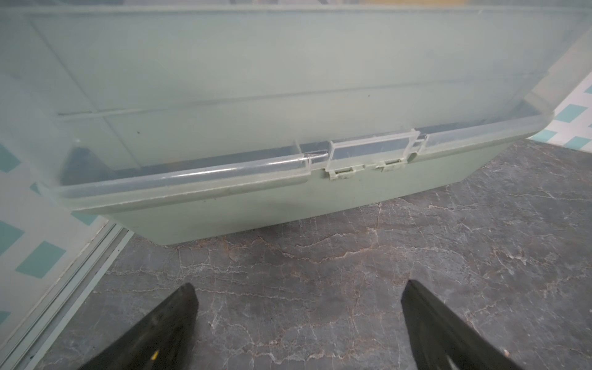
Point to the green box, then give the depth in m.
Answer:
[288, 204], 0.198 m

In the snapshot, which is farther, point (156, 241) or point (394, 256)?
point (394, 256)

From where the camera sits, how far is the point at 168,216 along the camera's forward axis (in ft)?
0.540

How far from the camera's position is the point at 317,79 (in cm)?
13.0

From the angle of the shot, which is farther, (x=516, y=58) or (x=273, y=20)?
(x=516, y=58)

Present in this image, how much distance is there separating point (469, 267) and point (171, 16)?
1.063 feet

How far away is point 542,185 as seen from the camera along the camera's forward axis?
0.309 m

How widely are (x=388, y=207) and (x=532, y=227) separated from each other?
18.6 centimetres

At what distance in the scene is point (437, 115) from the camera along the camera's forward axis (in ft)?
0.609

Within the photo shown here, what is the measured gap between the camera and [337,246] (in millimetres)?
234

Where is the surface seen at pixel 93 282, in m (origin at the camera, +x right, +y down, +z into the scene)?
(-0.203, 0.095, 0.204)

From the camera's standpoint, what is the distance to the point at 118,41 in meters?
0.090

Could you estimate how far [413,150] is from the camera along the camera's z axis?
0.545ft

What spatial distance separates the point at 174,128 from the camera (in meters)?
0.130

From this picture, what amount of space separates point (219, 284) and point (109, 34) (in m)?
0.194

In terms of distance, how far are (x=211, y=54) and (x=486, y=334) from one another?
0.310 metres

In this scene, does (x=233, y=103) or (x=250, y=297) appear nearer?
(x=233, y=103)

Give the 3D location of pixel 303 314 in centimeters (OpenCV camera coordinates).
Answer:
(0.5, 11.9, 19.5)
